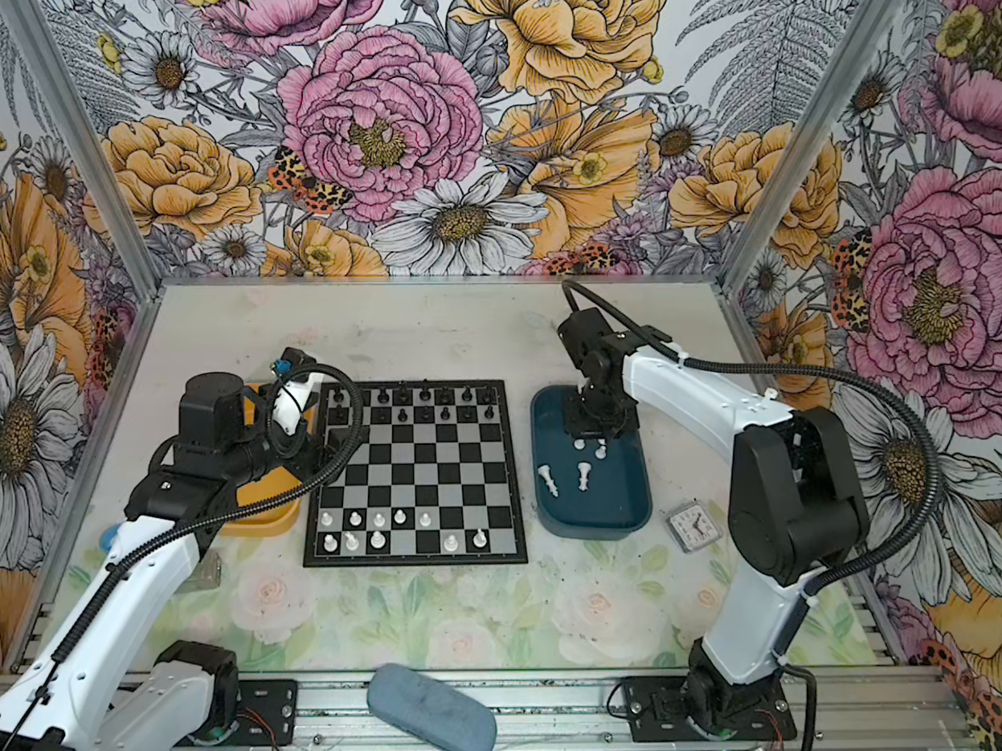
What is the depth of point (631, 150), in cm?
105.5
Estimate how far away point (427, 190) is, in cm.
111.2
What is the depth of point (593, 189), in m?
1.11
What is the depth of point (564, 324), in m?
0.82
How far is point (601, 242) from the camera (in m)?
1.21
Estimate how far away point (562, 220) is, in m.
1.17
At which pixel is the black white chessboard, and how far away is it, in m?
(431, 482), 0.936 m
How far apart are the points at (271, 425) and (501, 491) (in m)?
0.41
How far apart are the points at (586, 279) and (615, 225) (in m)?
0.15
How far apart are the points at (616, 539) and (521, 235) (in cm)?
58.3
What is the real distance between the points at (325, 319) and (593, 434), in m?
0.56
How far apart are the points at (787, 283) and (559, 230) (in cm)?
41.7
